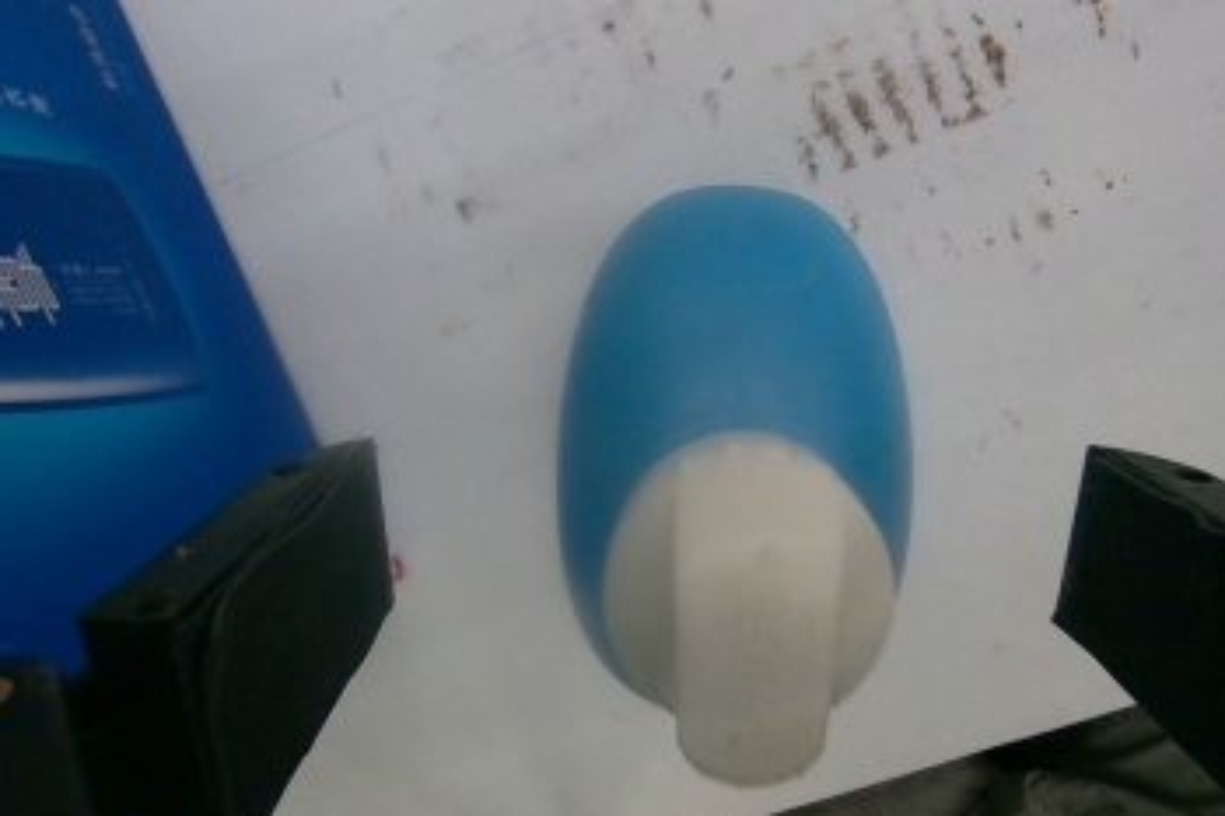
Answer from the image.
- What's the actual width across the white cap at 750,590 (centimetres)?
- 3 centimetres
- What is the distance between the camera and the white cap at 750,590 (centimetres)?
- 8 centimetres
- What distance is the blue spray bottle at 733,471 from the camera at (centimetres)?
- 9 centimetres
